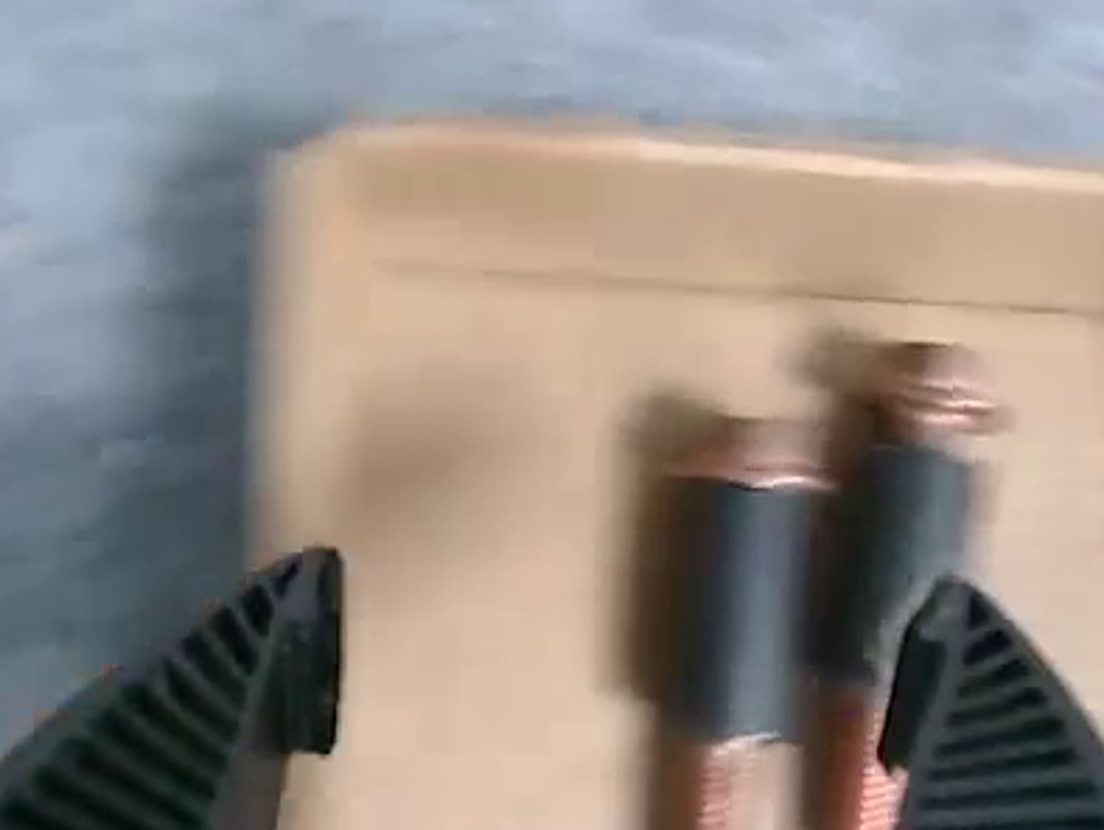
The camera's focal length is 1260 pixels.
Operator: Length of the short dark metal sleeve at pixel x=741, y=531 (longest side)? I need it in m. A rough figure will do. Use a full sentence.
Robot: The estimate for the length of the short dark metal sleeve at pixel x=741, y=531 is 0.03 metres.
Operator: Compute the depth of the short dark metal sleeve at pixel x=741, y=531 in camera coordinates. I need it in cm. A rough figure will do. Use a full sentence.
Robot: From the viewpoint of this photo, the short dark metal sleeve at pixel x=741, y=531 is 17 centimetres away.
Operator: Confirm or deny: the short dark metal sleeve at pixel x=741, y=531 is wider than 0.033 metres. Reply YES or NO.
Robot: NO.
